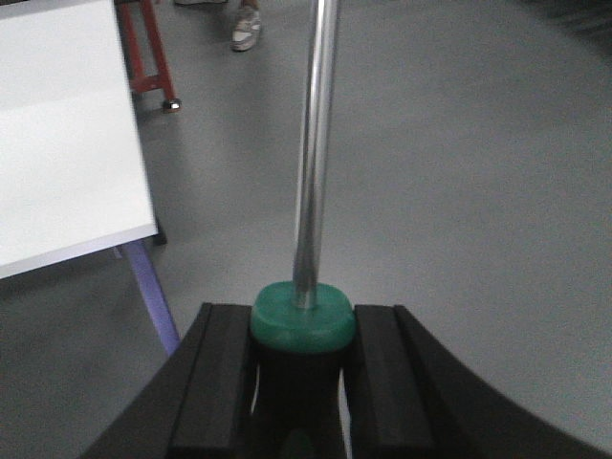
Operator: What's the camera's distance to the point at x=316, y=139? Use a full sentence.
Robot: The point at x=316, y=139 has a depth from the camera of 4.2 in.
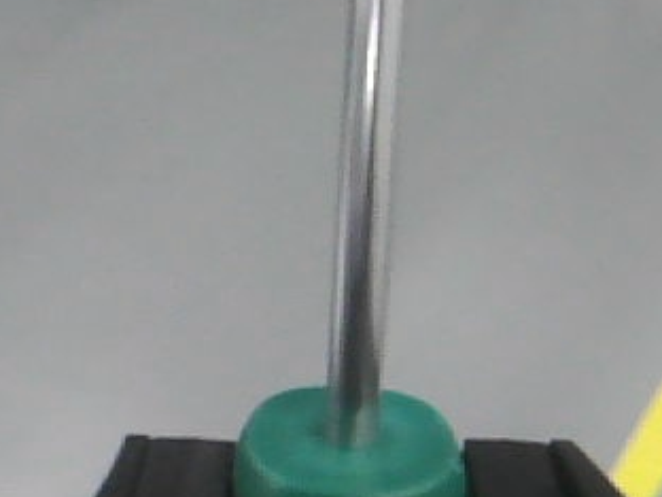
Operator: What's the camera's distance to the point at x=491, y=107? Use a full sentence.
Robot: The point at x=491, y=107 has a depth from the camera of 66.4 in.
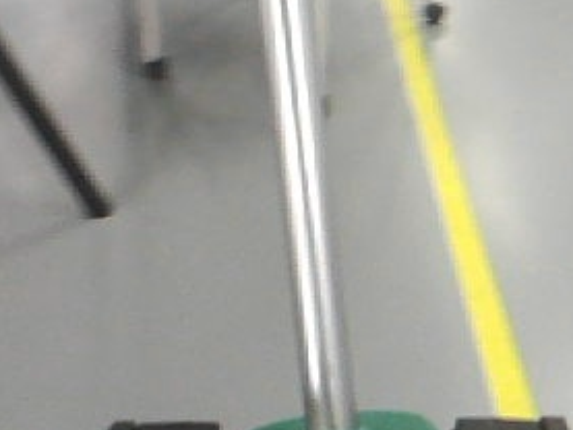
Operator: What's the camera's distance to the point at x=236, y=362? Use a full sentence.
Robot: The point at x=236, y=362 has a depth from the camera of 63.2 in.
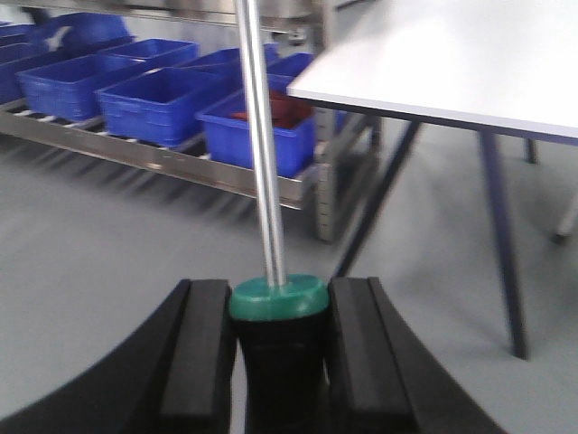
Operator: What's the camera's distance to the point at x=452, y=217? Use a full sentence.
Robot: The point at x=452, y=217 has a depth from the camera of 66.6 in.
